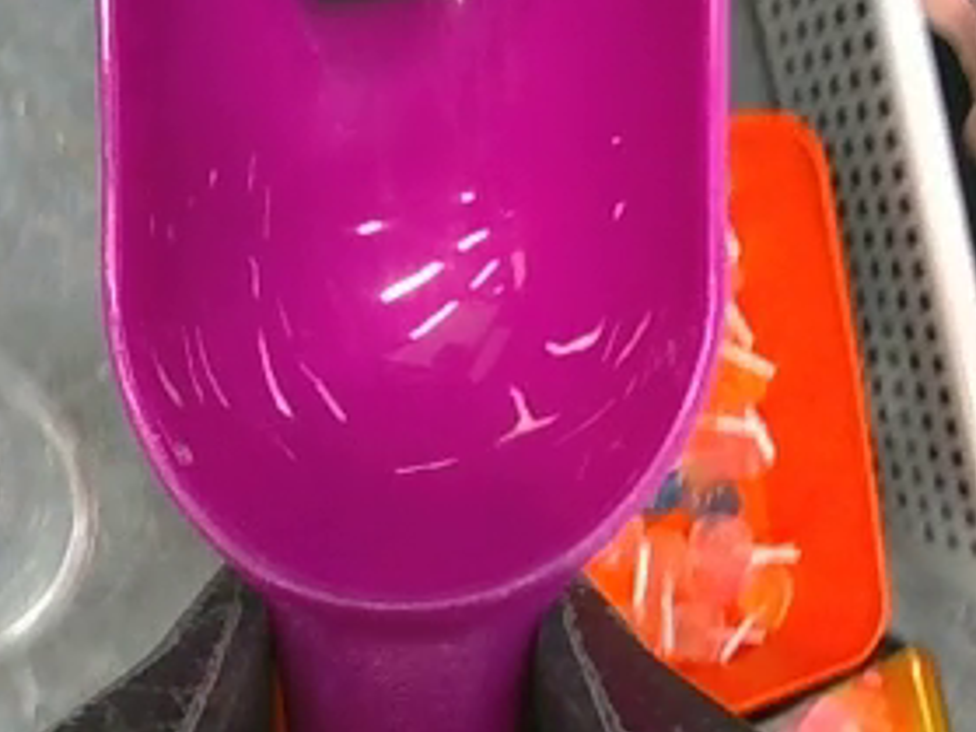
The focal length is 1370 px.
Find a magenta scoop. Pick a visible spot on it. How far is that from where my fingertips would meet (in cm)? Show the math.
Where the fingertips would meet: pixel (406, 576), depth ≈ 14.9 cm
Magenta scoop: pixel (418, 222), depth ≈ 13.9 cm
Forward = object depth - fingertip depth = 13.9 - 14.9 = -1.0 cm
Right of the fingertips ≈ 0.1 cm
Down from the fingertips ≈ -3.7 cm
Straight-line distance = sqrt(forward^2 + right^2 + down^2) = sqrt((-1.0)^2 + 0.1^2 + (-3.7)^2) = 3.8 cm
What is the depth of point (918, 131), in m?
0.396
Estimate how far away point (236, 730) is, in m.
0.098
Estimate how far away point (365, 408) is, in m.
0.136
